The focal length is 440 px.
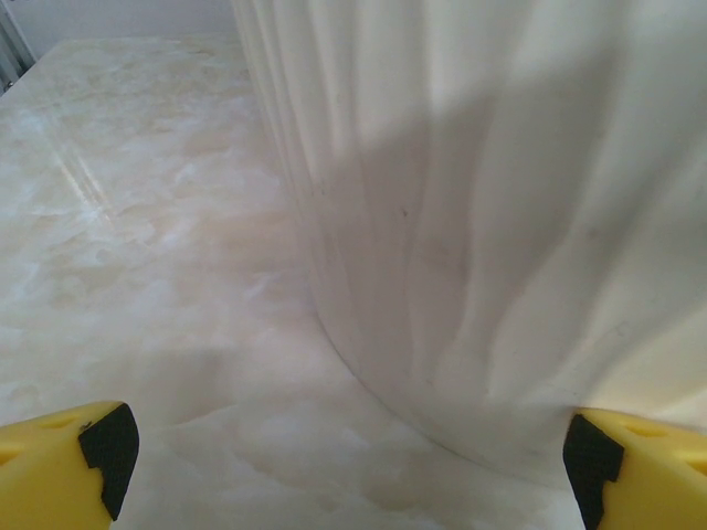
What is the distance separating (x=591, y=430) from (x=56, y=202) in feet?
0.925

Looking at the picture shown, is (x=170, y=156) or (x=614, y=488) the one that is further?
(x=170, y=156)

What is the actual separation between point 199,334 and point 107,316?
0.151 ft

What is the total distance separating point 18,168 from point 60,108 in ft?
0.248

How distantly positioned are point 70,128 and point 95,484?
0.992 feet

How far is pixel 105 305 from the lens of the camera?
19.9 cm

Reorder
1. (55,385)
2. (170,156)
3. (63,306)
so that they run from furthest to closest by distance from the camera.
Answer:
(170,156)
(63,306)
(55,385)

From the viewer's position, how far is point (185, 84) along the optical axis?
34.0 centimetres

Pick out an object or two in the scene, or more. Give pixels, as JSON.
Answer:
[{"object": "bin wall", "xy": [497, 222]}]

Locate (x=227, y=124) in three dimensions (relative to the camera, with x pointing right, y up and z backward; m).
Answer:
(-0.082, 0.099, -0.298)

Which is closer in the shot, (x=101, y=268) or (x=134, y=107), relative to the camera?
(x=101, y=268)

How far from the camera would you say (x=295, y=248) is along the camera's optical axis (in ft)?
0.714

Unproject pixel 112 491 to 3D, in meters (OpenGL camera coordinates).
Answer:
(-0.047, -0.045, -0.086)

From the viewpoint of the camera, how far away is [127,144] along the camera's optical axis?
28.8 cm

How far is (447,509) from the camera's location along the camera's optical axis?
0.138m

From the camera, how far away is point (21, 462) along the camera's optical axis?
0.215ft

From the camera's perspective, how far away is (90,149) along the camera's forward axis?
0.286m

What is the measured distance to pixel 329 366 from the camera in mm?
174
